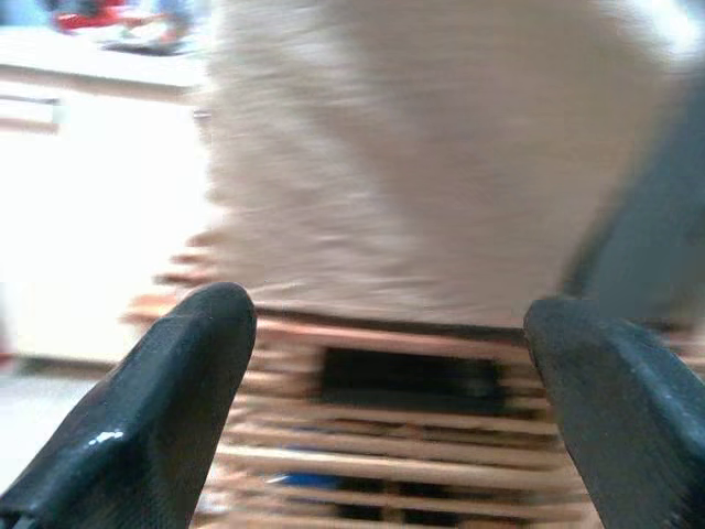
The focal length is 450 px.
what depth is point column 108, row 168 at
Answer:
90.7 cm.
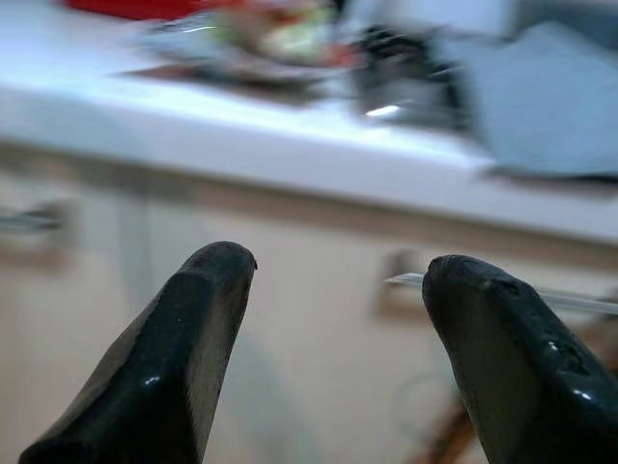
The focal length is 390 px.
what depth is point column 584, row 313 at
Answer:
29.6 cm.
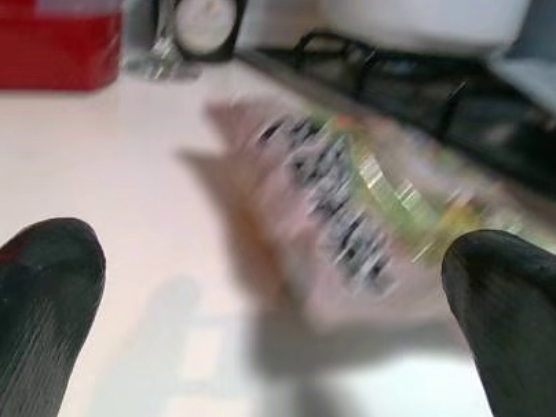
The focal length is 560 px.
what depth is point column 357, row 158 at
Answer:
21.0 cm.
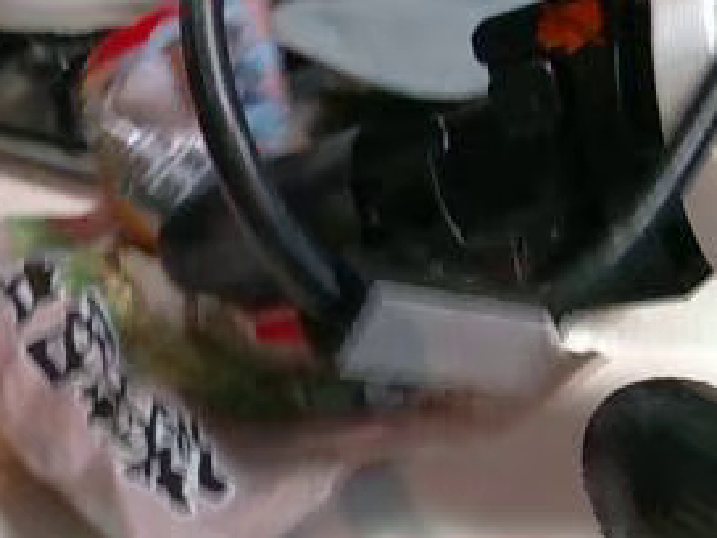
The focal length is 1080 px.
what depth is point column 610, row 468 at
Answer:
10.3 cm.
